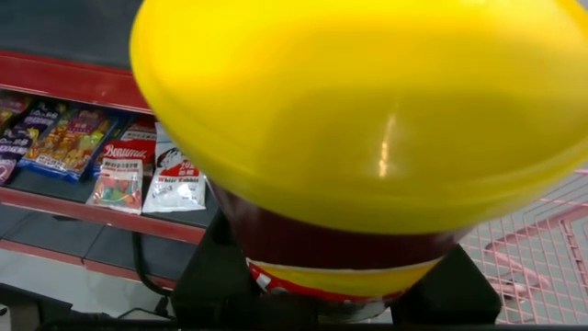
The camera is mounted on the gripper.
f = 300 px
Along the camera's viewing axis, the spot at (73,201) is 26.3 in out.
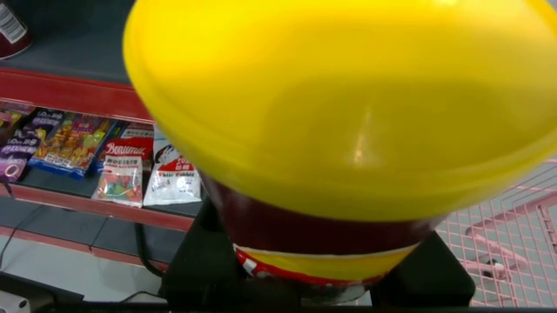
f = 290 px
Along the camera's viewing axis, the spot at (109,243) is 40.1 in out.
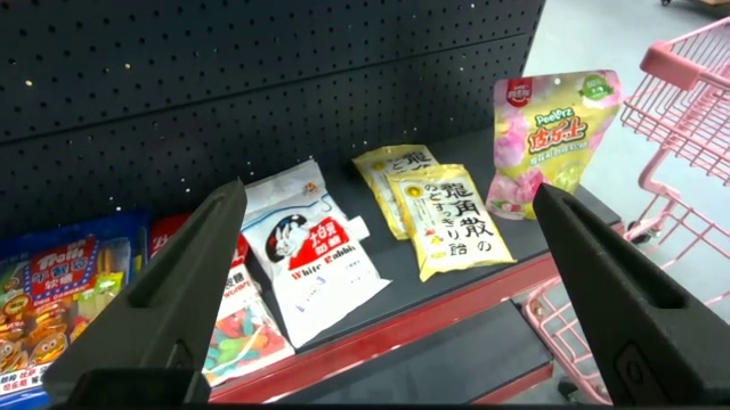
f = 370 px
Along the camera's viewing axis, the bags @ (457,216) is 20.7 in out.
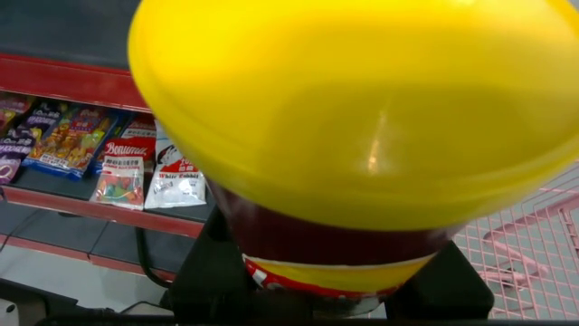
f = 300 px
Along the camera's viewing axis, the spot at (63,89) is 12.0 in out.
